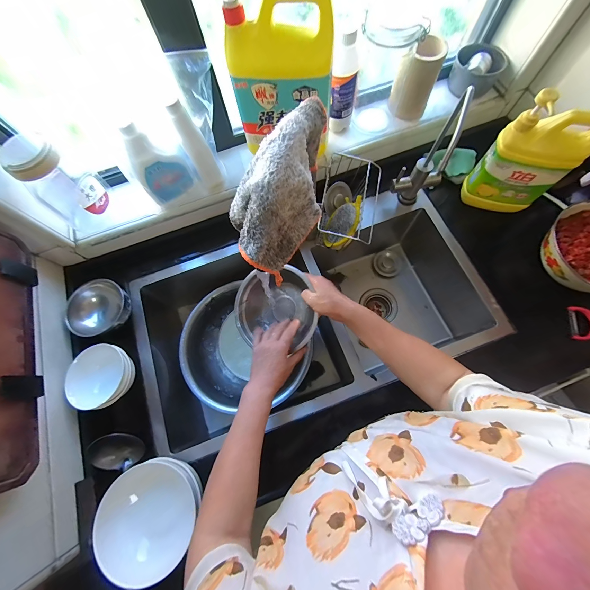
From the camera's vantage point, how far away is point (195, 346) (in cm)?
70.1

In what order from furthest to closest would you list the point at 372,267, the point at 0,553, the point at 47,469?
the point at 372,267, the point at 47,469, the point at 0,553

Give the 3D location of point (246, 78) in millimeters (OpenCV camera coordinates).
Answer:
(-81, -362, 441)

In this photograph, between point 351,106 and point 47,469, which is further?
point 351,106

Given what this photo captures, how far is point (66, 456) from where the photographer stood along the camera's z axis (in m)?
0.459

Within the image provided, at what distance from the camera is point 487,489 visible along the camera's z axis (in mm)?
221

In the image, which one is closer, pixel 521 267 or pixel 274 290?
pixel 274 290

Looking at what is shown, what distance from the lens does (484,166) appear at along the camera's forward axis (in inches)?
21.59

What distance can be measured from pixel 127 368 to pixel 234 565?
0.386 metres

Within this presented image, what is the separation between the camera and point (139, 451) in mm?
506

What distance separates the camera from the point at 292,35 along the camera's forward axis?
1.321ft

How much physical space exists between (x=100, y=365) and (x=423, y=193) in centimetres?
80.6

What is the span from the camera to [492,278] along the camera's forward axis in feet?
2.511

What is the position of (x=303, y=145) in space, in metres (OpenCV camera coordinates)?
(0.010, -0.174, 0.308)

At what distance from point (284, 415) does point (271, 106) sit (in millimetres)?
612

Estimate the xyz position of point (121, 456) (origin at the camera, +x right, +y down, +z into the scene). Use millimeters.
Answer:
(-330, 307, 502)

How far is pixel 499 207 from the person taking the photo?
613 mm

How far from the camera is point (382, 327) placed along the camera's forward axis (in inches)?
17.28

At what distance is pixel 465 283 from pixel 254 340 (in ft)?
1.625

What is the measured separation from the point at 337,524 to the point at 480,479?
141 millimetres

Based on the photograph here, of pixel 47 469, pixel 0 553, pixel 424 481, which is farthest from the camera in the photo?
pixel 47 469

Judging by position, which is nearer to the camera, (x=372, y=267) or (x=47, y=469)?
(x=47, y=469)

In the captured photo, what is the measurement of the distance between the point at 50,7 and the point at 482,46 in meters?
0.874
